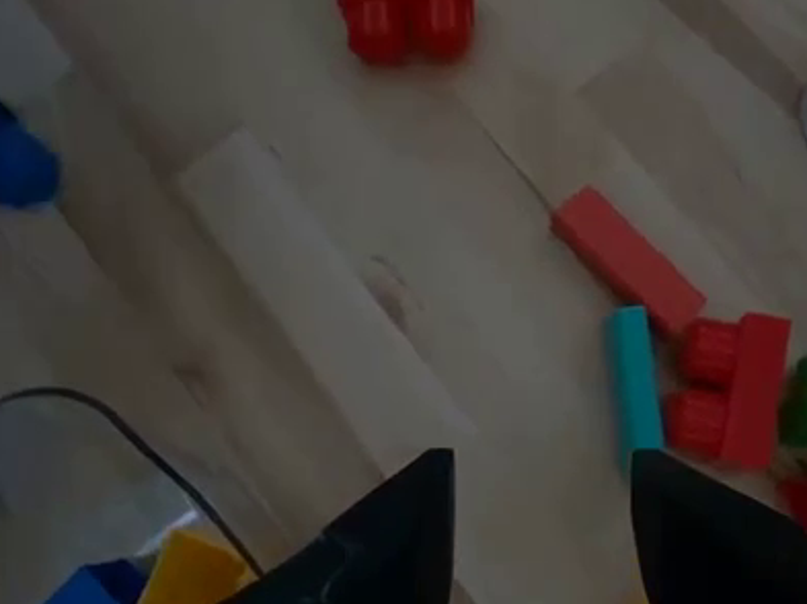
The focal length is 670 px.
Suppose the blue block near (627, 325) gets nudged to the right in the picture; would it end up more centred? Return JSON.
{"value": "no"}
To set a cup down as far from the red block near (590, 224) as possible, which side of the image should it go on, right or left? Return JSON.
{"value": "left"}
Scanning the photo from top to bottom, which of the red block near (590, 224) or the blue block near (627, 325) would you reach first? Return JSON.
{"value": "the red block"}
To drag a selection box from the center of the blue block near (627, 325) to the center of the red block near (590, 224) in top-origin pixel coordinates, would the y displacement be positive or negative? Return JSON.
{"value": "negative"}
